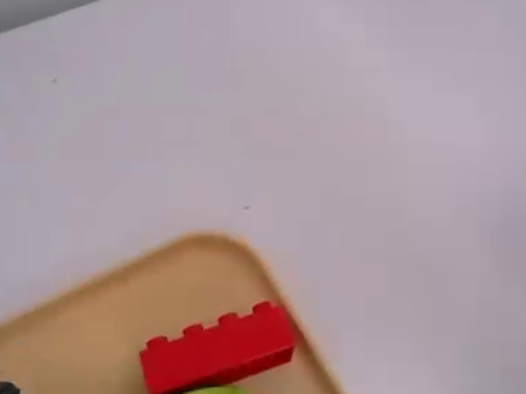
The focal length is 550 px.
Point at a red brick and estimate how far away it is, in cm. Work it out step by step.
Position in the image: (219, 351)
Opposite edges: (143, 376), (294, 326)
Size in pixels = sqrt((294 - 143)**2 + (376 - 326)**2) = 159 px
Physical size ~ 6.6 cm
Distance from the camera = focal length * physical size / size in pixels = 550 * 6.6 / 159 = 22.8 cm
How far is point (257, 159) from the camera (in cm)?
31.8
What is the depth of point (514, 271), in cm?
29.3
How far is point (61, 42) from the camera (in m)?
0.352
